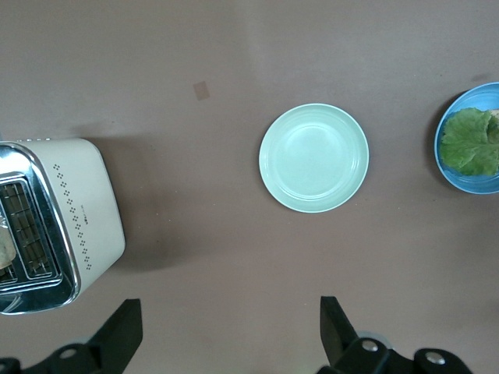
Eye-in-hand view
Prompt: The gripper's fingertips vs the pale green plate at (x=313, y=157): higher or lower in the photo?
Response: In the photo, the gripper's fingertips appear lower than the pale green plate at (x=313, y=157).

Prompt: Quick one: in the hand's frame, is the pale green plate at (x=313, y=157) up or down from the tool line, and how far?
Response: Go 3.5 inches up.

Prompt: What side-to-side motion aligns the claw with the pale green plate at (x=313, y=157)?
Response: Should be 4.9 inches right.

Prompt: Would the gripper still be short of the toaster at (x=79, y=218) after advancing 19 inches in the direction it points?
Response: no

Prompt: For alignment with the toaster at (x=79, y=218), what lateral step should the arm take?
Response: Something like 9.9 inches left.

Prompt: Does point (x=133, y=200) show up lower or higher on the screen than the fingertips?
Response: In the frame, point (x=133, y=200) appears higher than the fingertips.

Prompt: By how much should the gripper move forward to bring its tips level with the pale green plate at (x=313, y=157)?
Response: Around 16.0 inches to go.

